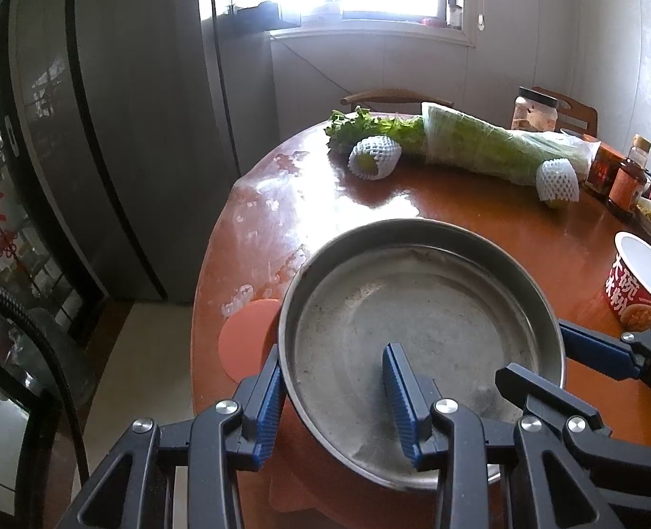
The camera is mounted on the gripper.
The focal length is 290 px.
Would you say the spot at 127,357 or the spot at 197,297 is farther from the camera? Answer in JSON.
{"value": "spot at 127,357"}
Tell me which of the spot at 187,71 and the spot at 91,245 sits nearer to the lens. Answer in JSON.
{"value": "spot at 187,71"}
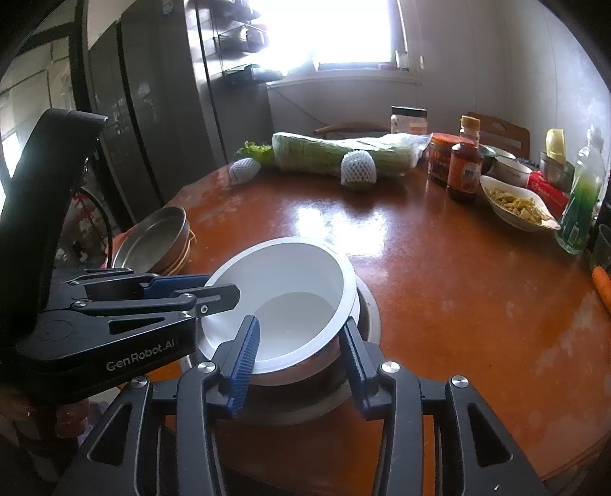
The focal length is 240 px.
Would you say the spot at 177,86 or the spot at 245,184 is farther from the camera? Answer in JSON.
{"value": "spot at 177,86"}
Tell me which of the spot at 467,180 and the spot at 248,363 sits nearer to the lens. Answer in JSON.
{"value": "spot at 248,363"}
